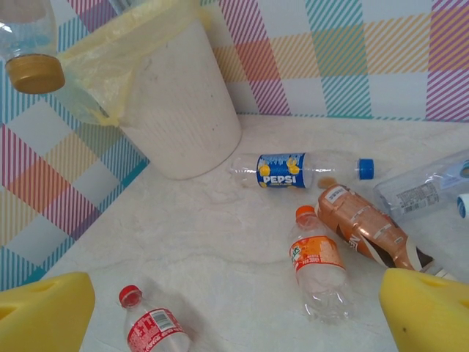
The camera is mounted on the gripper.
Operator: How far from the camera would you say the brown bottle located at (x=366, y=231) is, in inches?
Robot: Its depth is about 12.8 inches.
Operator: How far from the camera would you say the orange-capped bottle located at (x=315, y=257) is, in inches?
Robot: Its depth is about 12.8 inches.
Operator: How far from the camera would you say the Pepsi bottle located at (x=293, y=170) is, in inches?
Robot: Its depth is about 17.3 inches.
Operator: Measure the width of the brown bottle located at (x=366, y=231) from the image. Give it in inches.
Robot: roughly 2.1 inches
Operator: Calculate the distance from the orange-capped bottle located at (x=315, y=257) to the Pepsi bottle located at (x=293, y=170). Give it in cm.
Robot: Just about 15.2 centimetres.
